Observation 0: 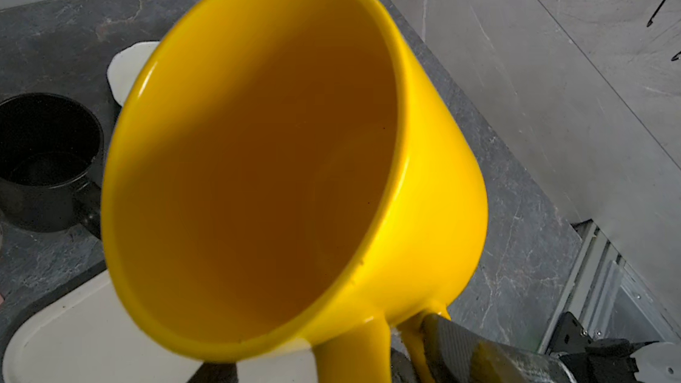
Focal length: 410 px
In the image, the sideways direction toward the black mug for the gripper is left.
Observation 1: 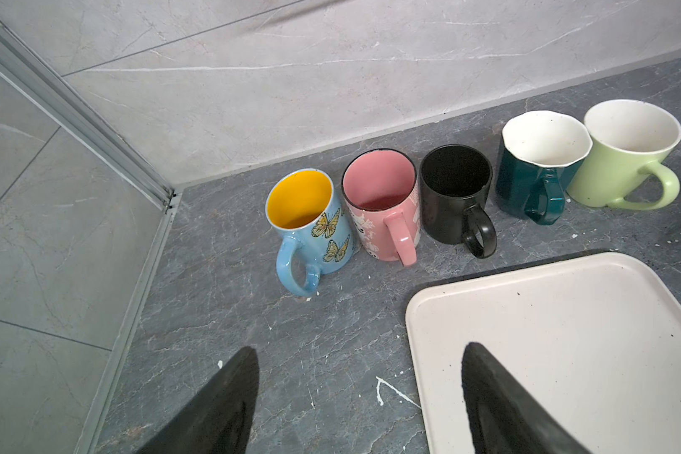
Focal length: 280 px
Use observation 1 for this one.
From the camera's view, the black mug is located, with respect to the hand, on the right.
